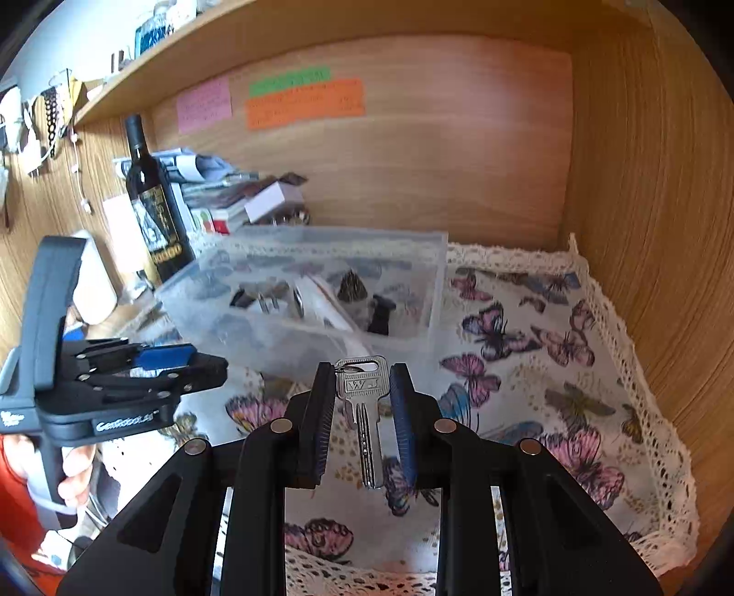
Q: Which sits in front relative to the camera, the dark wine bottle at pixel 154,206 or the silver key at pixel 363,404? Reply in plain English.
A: The silver key is nearer the lens.
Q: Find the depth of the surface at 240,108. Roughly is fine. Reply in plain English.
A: It's roughly 369 mm from the lens.
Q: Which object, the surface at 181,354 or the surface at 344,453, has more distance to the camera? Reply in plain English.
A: I'd go with the surface at 181,354.
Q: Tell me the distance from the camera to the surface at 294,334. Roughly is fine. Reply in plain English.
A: Roughly 182 mm from the viewpoint.
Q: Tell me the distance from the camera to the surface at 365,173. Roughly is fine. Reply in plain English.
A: 405 mm from the camera.
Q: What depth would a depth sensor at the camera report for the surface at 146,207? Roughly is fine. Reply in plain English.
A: The depth is 306 mm.
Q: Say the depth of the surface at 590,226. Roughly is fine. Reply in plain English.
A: About 258 mm from the camera.
